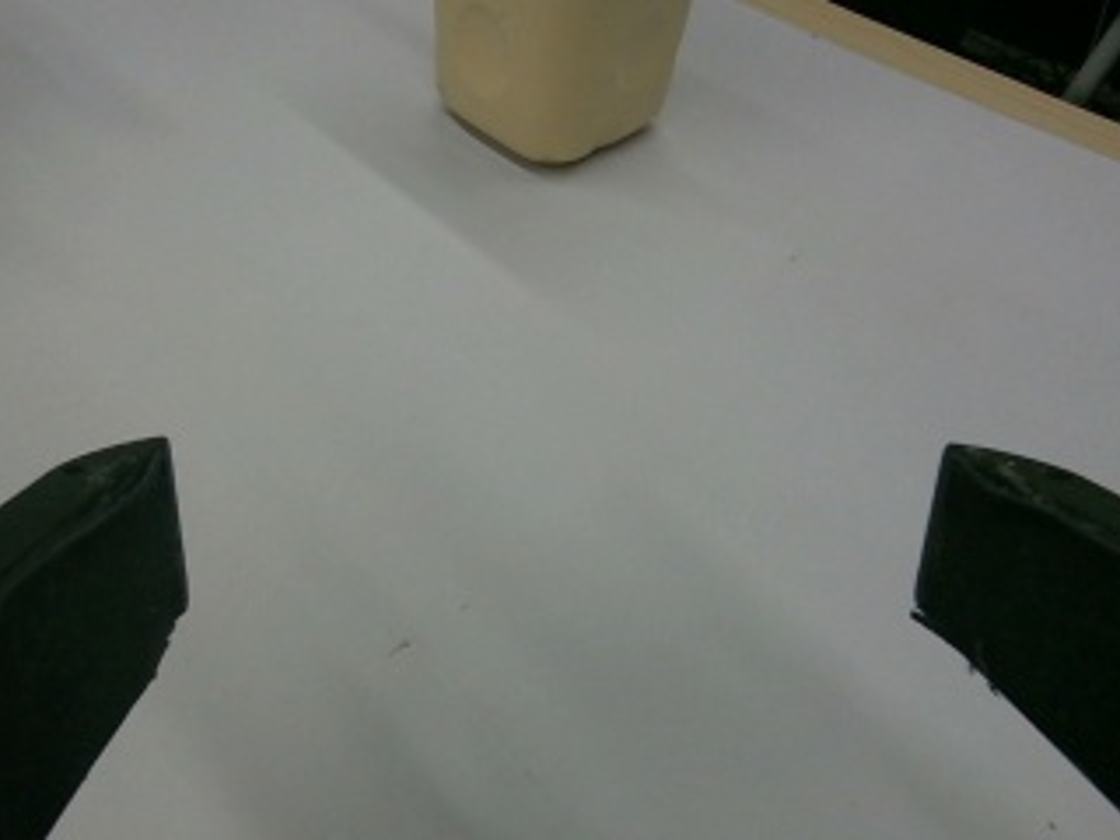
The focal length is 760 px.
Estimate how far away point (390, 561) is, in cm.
20.2
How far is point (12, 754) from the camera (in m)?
0.058
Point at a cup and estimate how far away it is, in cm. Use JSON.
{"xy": [558, 71], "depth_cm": 27.5}
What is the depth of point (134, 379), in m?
0.235
